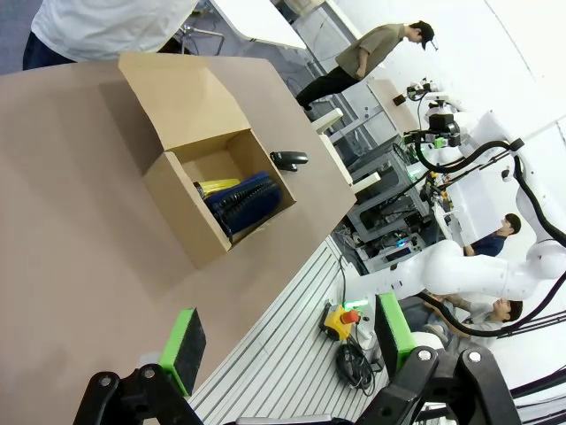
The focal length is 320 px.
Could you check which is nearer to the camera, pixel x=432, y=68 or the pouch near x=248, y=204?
pouch near x=248, y=204
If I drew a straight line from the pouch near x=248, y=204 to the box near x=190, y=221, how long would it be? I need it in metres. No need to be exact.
0.11
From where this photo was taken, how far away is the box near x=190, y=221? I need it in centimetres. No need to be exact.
48
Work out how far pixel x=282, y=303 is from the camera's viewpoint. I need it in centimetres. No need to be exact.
81
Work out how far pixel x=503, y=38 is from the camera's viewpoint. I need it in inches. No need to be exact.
109
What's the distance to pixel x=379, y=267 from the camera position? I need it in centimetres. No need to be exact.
293
